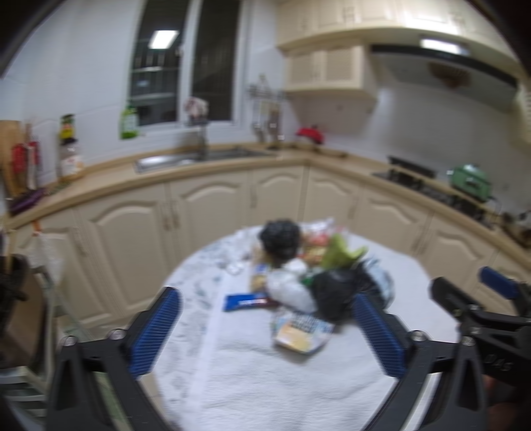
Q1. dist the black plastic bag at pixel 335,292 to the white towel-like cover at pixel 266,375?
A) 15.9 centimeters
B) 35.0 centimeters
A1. A) 15.9 centimeters

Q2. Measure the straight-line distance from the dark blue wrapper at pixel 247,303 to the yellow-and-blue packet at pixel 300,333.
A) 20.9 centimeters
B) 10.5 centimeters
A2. B) 10.5 centimeters

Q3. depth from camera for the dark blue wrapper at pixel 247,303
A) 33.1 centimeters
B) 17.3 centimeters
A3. A) 33.1 centimeters

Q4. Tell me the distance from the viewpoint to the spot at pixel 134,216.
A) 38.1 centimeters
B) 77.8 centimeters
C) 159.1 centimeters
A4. B) 77.8 centimeters

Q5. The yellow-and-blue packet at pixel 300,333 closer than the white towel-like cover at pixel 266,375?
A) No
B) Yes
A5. A) No

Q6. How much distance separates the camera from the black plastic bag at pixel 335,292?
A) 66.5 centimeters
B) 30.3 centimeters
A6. B) 30.3 centimeters

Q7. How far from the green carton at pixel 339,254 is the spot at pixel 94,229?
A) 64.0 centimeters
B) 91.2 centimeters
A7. B) 91.2 centimeters

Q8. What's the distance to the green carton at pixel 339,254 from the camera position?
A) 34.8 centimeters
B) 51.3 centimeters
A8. A) 34.8 centimeters

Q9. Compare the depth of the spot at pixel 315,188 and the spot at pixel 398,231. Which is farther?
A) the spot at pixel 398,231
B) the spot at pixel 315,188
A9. B) the spot at pixel 315,188

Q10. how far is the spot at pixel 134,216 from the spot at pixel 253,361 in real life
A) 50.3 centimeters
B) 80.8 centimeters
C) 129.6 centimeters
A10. B) 80.8 centimeters

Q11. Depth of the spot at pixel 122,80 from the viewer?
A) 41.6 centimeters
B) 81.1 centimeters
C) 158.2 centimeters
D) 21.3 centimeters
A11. B) 81.1 centimeters

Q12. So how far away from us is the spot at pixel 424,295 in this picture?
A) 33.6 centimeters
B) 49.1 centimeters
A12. A) 33.6 centimeters

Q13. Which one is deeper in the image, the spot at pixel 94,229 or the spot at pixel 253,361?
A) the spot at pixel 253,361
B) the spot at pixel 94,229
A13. B) the spot at pixel 94,229

